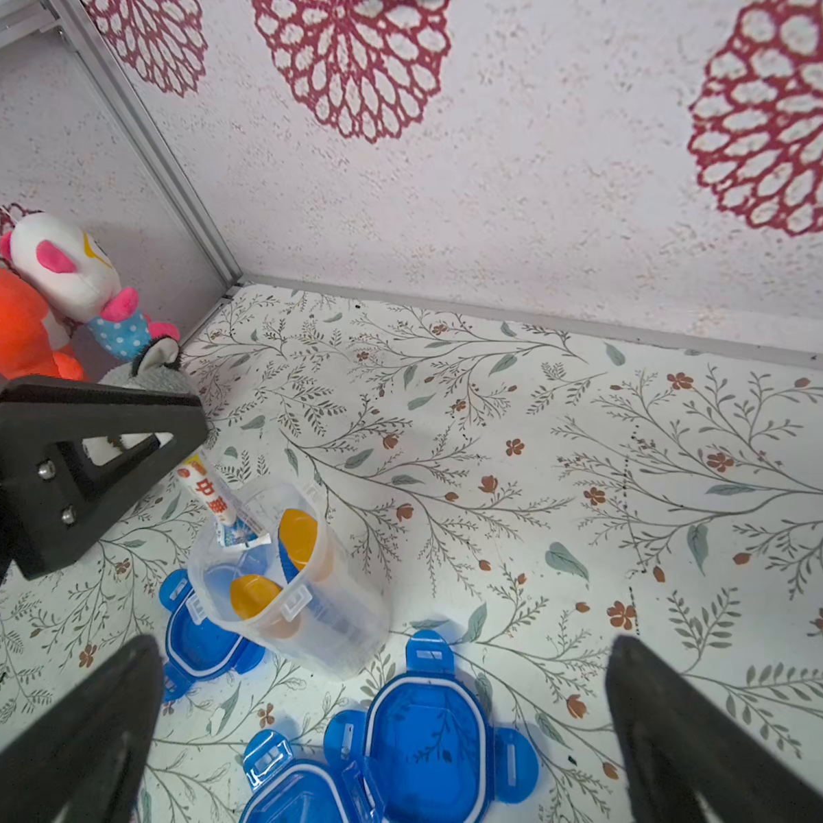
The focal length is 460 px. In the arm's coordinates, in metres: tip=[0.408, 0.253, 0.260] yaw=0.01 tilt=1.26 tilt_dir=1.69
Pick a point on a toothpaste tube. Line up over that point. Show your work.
Toothpaste tube: at (212, 495)
Where the gripper would land: (526, 808)
Error right in the picture: about -0.125 m
Error up in the picture: about 0.110 m
Picture right, in the arm's axes = (cos(yaw), sin(yaw)) = (cos(0.01), sin(0.01)) = (1.000, 0.010)
Picture up, in the arm's axes = (-sin(yaw), cos(yaw)) = (-0.010, 1.000)
Move = error right * picture right + error up * picture up = -0.125 * (1.000, 0.010) + 0.110 * (-0.010, 1.000) = (-0.126, 0.109) m
Target = tip + move = (0.408, 0.253) + (-0.126, 0.109) = (0.282, 0.362) m
Distance to move = sqrt((-0.126)^2 + 0.109^2) = 0.167 m
Lined up already (within 0.02 m)? 0.167 >= 0.02, so no
